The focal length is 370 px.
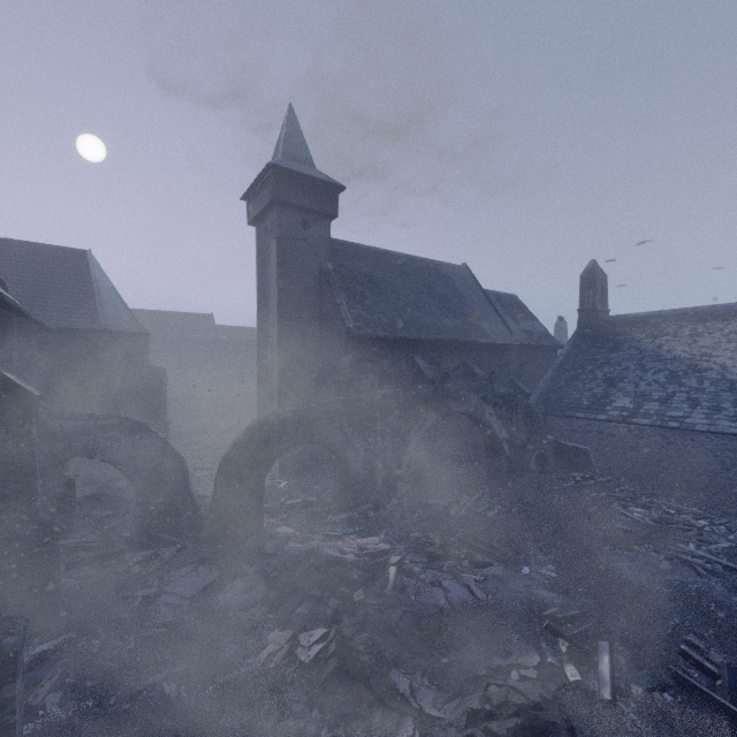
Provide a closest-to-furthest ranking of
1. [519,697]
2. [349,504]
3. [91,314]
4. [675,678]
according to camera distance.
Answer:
1. [519,697]
2. [675,678]
3. [349,504]
4. [91,314]

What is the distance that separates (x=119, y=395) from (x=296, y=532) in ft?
41.5

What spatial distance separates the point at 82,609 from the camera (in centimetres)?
818

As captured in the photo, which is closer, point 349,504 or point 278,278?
point 349,504

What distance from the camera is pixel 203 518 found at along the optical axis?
39.5 feet

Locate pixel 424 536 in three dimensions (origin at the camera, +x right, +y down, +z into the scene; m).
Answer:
(1.67, 5.02, 11.03)

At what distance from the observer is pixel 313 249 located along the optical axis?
19.5m

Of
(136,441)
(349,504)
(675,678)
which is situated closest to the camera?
(675,678)

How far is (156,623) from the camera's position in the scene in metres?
7.74

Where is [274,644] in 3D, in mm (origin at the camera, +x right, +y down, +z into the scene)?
(-1777, 5222, 6977)

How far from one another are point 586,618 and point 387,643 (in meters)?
4.57

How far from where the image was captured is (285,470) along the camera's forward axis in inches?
720

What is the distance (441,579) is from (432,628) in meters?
2.37

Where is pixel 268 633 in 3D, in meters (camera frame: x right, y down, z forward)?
(-1.99, 5.31, 7.37)

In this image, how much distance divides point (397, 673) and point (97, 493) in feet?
45.4

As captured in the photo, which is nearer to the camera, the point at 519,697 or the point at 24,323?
the point at 519,697

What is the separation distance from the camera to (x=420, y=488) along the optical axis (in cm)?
1574

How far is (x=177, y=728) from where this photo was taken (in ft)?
17.7

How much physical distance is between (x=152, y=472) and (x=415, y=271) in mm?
18914

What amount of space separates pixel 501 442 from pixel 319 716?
44.3 feet

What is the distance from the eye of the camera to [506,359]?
24.5 meters

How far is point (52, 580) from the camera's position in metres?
7.90

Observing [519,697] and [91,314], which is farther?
[91,314]
